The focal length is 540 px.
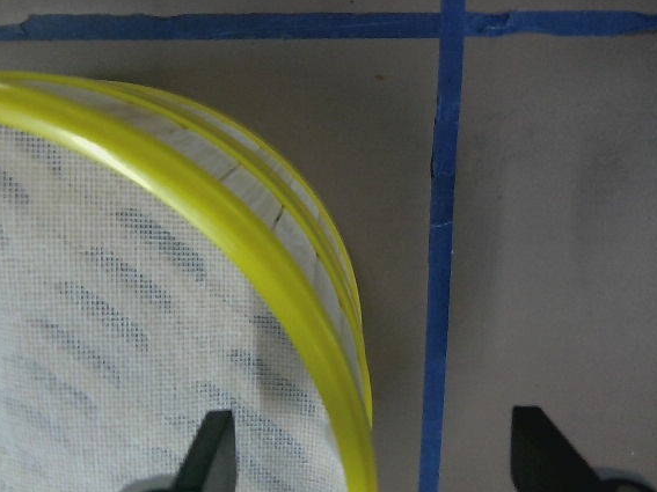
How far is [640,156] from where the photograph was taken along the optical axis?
229mm

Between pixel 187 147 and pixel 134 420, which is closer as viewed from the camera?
pixel 187 147

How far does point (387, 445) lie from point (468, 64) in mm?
180

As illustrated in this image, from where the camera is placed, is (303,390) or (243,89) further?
(243,89)

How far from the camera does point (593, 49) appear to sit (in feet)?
0.715

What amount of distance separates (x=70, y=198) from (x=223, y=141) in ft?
0.150

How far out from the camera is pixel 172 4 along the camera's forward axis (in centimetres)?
21.5

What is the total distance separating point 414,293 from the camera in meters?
0.245

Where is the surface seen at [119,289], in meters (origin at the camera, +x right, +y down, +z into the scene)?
(-0.060, 0.013, 0.157)

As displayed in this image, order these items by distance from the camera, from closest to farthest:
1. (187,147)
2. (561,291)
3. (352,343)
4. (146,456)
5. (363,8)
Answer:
(187,147) → (352,343) → (146,456) → (363,8) → (561,291)

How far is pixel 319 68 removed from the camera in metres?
0.221

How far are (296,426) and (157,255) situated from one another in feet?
0.209

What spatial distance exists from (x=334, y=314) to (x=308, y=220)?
0.123 ft

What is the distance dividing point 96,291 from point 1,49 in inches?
5.18

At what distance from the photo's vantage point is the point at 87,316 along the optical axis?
6.27 inches

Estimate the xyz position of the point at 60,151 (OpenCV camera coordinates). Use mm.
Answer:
(-72, -26, 145)

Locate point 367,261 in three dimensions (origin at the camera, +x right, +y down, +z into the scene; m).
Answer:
(0.018, 0.007, 0.242)

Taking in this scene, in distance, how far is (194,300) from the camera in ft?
0.509

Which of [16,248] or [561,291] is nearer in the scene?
[16,248]

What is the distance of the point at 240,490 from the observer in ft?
0.551

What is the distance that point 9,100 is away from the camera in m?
0.115

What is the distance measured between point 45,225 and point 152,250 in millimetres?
31

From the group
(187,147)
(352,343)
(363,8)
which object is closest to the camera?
(187,147)
